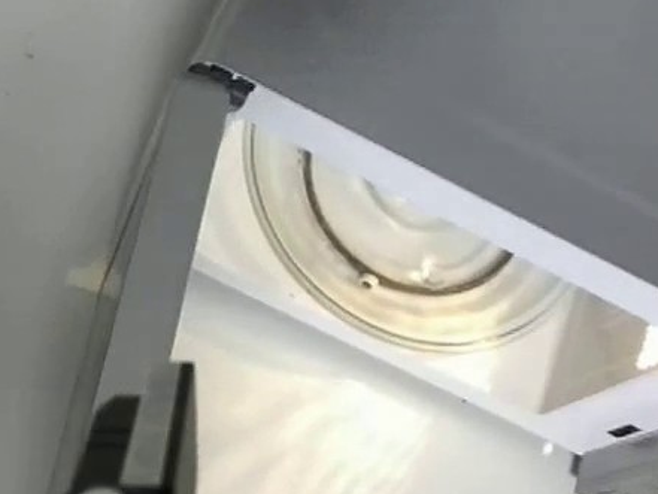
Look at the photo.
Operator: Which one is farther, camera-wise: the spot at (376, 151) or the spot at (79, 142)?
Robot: the spot at (79, 142)
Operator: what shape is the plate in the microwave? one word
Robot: round
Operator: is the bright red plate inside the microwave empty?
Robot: the plate isn't red, it's see-through, and there's no food on it.
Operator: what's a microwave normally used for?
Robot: heating up food
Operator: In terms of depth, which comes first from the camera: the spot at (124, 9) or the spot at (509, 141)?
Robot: the spot at (509, 141)
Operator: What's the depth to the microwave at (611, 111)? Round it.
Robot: about 56 centimeters
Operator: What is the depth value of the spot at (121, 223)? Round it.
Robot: about 70 centimeters
